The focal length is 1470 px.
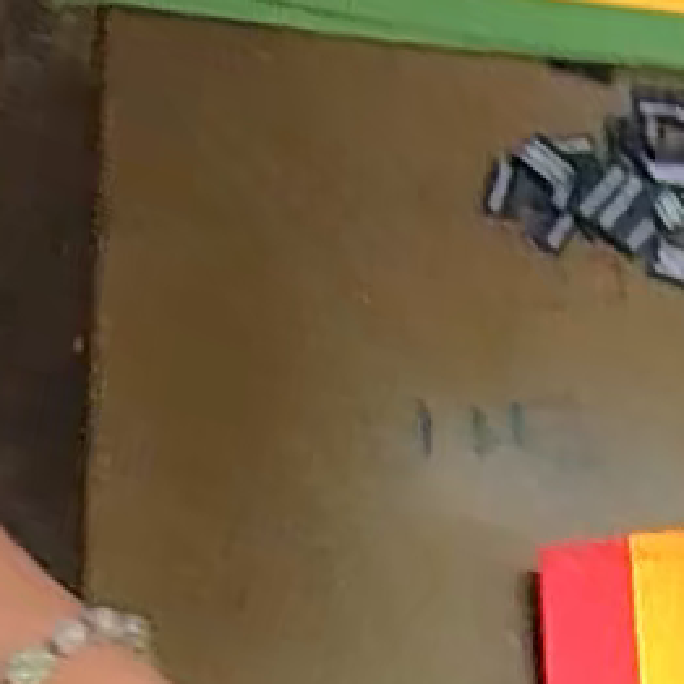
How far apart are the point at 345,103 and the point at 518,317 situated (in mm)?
110

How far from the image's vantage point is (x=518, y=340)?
1.593ft

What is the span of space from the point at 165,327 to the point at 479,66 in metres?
0.16

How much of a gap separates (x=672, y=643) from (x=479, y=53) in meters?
0.24

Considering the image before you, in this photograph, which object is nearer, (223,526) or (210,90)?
(223,526)

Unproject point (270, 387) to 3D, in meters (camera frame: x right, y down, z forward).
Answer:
(-0.023, 0.015, 0.482)

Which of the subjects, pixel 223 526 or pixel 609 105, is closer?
pixel 223 526

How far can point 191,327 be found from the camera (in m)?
0.49

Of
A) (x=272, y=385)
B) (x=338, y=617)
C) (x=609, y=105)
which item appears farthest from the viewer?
(x=609, y=105)

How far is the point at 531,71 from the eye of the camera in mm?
544

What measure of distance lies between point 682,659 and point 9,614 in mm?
178

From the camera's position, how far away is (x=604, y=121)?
0.53 metres

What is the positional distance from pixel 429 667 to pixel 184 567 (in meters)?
0.08

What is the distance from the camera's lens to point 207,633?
436 mm

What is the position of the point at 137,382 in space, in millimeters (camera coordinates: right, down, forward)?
(-65, 13, 481)

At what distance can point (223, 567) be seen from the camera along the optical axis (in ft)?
1.46

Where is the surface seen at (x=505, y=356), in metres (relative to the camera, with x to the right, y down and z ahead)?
(0.054, 0.005, 0.483)

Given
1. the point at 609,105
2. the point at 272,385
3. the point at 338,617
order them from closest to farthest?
the point at 338,617 → the point at 272,385 → the point at 609,105

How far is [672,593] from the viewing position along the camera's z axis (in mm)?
406

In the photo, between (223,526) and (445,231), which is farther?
(445,231)

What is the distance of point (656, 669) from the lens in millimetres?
401

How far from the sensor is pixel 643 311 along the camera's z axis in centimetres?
49.1

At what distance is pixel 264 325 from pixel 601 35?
17.7 centimetres
